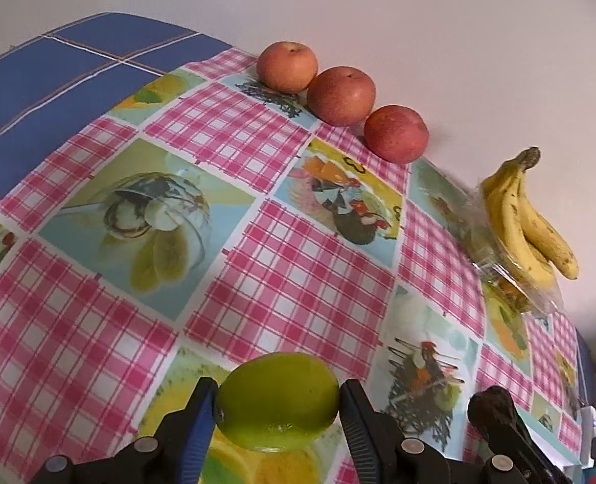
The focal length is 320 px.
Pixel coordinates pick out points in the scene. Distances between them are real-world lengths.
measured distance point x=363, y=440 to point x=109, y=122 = 28.2 cm
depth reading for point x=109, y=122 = 22.1 cm
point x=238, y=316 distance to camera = 18.0 cm
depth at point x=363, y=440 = 7.6 cm
